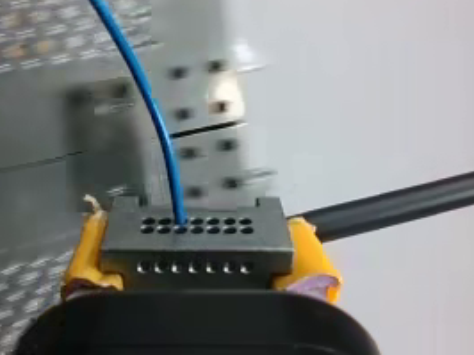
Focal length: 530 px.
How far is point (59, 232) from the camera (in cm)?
39.0
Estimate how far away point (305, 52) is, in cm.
43.6
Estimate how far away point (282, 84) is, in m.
0.44
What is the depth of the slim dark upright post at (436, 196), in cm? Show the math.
Physical size ≈ 2.8 cm
Opposite edges: (433, 182), (441, 213)
Apparent size = √((441 − 433)² + (213 − 182)²) = 32 px
Depth = focal length × physical size / apparent size = 530 × 2.8 / 32 = 46.4 cm
